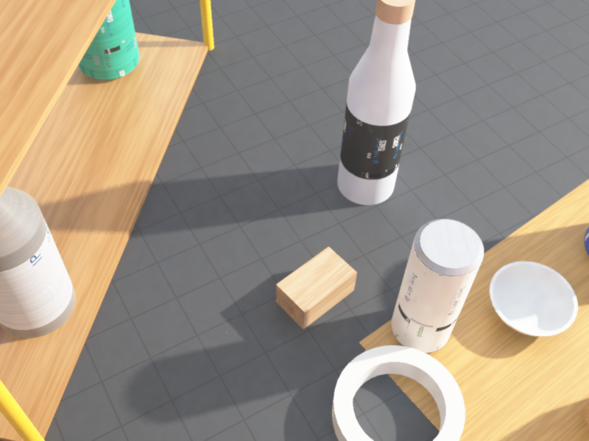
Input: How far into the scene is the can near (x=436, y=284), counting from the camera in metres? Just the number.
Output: 0.527
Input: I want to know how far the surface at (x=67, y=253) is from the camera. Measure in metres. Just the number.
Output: 0.666
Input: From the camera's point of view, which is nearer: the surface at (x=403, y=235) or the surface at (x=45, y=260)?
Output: surface at (x=45, y=260)
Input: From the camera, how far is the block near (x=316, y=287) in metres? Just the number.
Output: 0.621
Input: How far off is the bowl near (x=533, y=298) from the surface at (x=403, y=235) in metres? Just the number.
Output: 0.136
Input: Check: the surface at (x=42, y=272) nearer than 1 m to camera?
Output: yes
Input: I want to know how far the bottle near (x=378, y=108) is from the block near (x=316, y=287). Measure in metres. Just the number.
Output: 0.168
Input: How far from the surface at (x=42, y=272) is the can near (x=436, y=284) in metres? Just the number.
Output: 0.311
